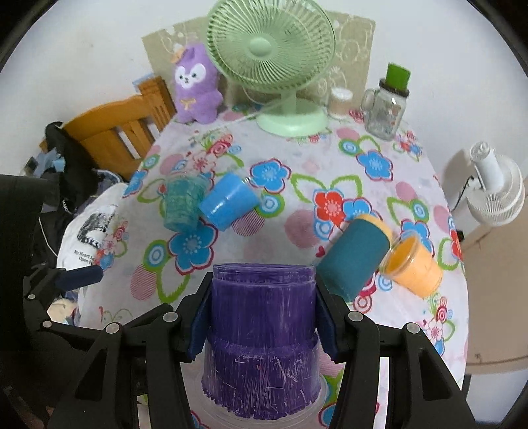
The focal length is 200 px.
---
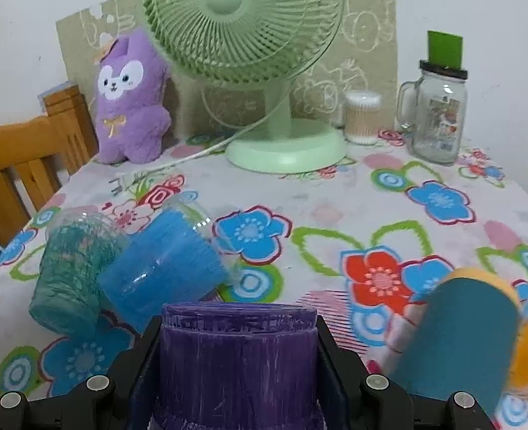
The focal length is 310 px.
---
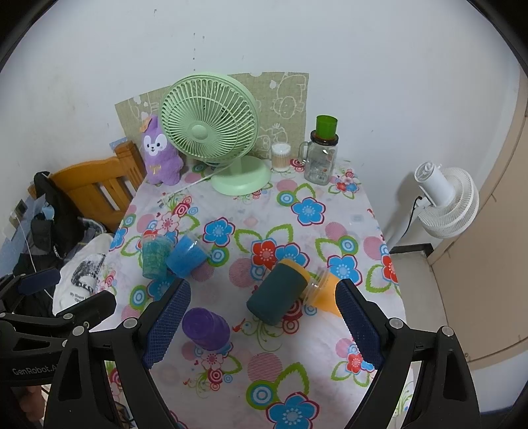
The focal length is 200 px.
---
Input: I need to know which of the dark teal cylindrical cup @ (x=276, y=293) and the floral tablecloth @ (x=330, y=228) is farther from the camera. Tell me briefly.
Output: Farther: the floral tablecloth
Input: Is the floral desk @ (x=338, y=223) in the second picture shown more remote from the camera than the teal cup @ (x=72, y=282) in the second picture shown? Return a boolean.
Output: True
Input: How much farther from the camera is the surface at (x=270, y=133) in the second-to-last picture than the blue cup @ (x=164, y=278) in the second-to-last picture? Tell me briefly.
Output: My estimate is 24.4 centimetres.
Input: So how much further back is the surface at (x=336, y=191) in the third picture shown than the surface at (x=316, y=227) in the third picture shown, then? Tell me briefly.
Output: 7.1 centimetres, approximately.
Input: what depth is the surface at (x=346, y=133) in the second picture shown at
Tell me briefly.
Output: Roughly 46.8 centimetres from the viewpoint.
